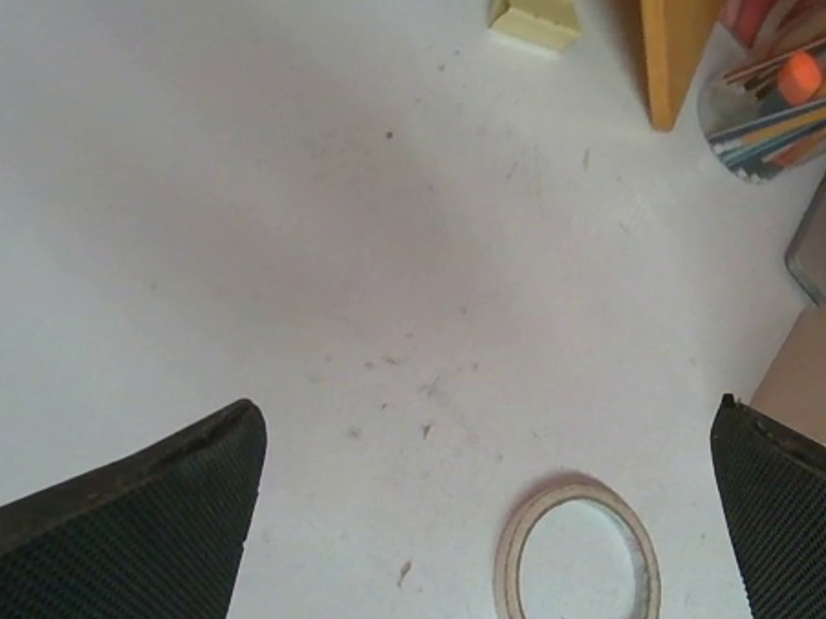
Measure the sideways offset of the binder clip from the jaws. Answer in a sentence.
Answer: The side-to-side move that centers the gripper on the binder clip is 0.025 m to the right.
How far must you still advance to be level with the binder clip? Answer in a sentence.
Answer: Counting only the direction the gripper points, the binder clip is ahead of the jaw tips by 0.322 m.
